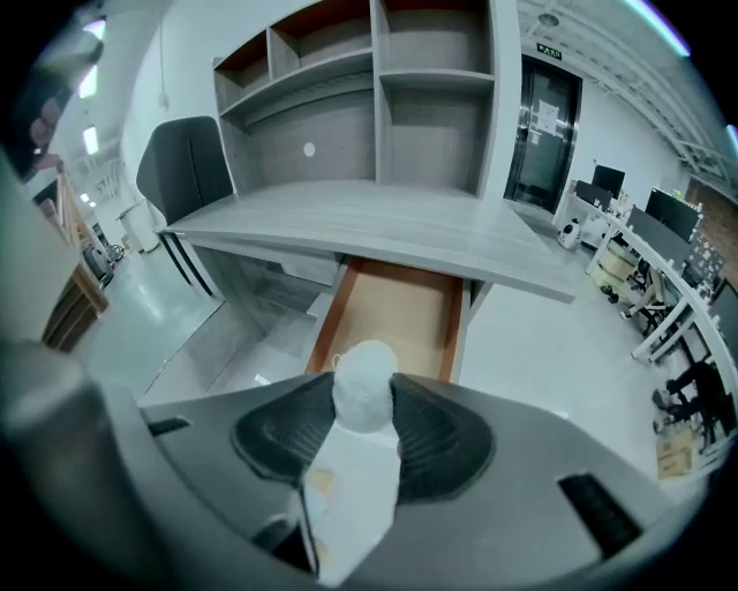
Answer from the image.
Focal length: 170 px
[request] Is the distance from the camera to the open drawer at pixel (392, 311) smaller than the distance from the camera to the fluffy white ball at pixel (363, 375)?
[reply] No
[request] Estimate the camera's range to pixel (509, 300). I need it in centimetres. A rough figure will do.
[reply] 73 centimeters
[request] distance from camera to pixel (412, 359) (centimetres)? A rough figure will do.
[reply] 25 centimeters
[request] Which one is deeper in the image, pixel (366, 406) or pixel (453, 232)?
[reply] Pixel (453, 232)
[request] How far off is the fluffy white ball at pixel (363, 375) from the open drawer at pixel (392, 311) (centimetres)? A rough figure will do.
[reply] 19 centimeters
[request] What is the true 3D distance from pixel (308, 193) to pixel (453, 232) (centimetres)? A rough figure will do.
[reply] 37 centimeters
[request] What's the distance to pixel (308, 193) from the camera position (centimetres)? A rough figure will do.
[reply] 39 centimeters
